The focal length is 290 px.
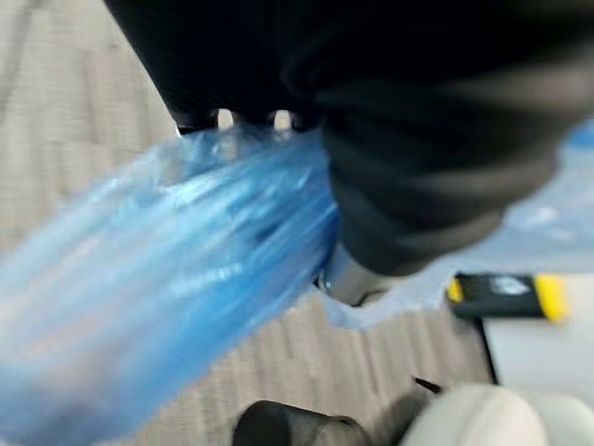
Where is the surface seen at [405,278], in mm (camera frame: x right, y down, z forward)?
(30, 11, 86)

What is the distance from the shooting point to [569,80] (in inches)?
1.67

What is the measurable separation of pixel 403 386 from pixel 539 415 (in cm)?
38.1

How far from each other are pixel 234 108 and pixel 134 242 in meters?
0.055

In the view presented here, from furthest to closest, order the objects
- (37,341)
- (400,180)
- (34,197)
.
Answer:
(34,197), (37,341), (400,180)

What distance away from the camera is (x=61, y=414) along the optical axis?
3.62 inches

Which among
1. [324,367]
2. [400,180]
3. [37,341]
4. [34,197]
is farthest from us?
[324,367]

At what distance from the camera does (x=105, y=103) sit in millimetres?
574

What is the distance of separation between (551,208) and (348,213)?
8.4cm

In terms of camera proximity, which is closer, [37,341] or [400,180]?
[400,180]

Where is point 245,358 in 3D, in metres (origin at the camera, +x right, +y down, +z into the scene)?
(-0.135, 0.276, 0.681)

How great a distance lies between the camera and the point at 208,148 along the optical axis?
0.112m

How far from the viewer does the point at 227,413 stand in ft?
2.077

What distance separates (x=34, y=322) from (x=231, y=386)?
63.7 centimetres

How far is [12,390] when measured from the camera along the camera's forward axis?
0.087 meters

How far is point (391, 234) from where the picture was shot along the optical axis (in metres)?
0.071

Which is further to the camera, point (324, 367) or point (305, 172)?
point (324, 367)

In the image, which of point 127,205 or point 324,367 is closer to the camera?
point 127,205

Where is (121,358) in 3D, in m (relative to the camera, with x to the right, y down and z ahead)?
(-0.060, 0.039, 0.096)

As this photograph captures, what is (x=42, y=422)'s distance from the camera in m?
0.090

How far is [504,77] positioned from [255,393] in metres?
0.759

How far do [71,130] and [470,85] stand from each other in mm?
682

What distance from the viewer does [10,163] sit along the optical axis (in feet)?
1.539
